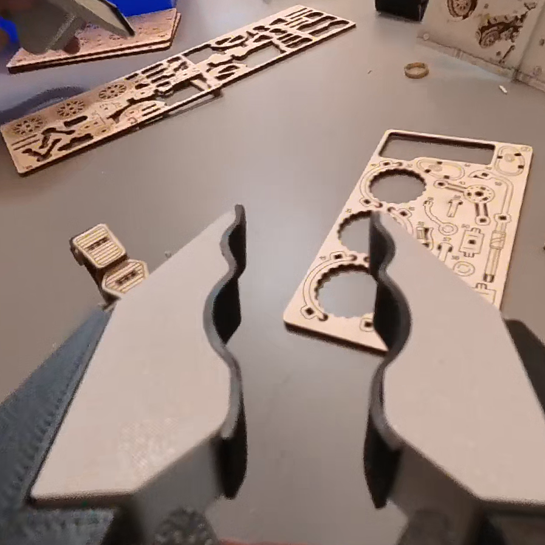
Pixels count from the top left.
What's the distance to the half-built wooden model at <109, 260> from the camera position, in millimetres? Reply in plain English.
The half-built wooden model at <109, 260> has a depth from the camera of 208 millimetres.

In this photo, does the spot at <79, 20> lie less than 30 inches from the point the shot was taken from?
yes

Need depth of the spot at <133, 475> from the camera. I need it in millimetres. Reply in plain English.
The range from the camera to the spot at <133, 475> is 68 millimetres.

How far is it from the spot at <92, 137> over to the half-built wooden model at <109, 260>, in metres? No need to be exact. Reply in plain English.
From the spot at <92, 137> to the half-built wooden model at <109, 260> it is 0.21 metres.

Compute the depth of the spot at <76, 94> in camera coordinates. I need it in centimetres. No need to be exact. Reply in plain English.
The spot at <76, 94> sits 45 centimetres from the camera.

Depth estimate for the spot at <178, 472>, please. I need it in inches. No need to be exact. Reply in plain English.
From the viewpoint of this photo, the spot at <178, 472> is 3 inches away.

